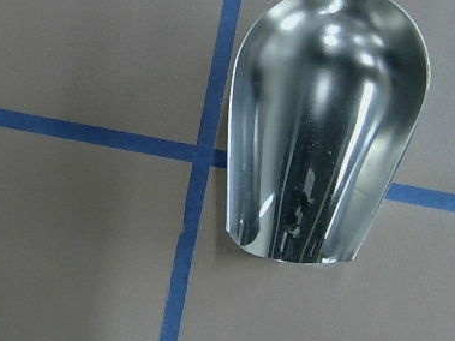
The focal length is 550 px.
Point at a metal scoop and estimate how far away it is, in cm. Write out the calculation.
Location: (291, 187)
Edge pixels: (253, 25), (428, 84)
Apparent size = √((428 − 253)² + (84 − 25)²) = 185 px
Real size ≈ 9.1 cm
Depth = focal length × real size / apparent size = 550 × 9.1 / 185 = 27.1 cm
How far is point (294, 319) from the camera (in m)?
0.310
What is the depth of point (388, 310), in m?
0.311
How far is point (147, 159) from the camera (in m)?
0.314
